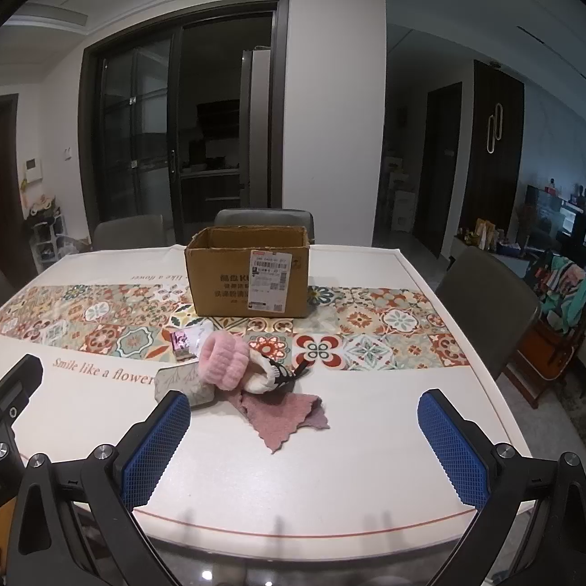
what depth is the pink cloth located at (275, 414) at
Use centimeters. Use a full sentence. The pink cloth located at (275, 414) sits 36.2 cm from the camera.
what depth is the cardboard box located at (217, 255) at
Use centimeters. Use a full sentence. The cardboard box located at (217, 255) sits 48.5 cm from the camera.
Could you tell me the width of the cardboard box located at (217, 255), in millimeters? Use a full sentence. For the cardboard box located at (217, 255), the width is 233 mm.
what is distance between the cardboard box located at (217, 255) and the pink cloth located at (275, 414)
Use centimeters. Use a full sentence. The direct distance between the cardboard box located at (217, 255) and the pink cloth located at (275, 414) works out to 29.7 cm.
